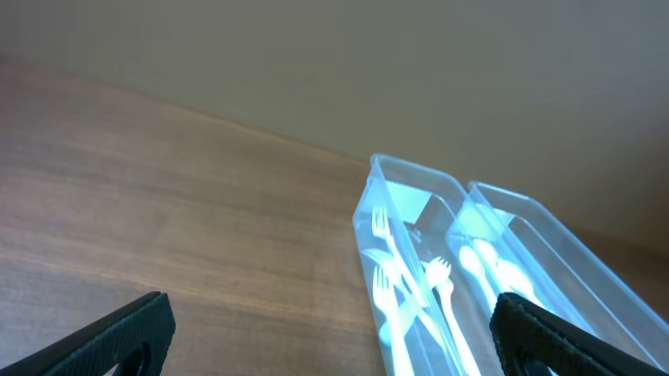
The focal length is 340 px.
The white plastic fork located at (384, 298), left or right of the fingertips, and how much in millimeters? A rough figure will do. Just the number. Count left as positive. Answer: -48
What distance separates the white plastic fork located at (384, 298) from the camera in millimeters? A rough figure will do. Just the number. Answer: 328
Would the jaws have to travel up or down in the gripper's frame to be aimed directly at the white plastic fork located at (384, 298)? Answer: down
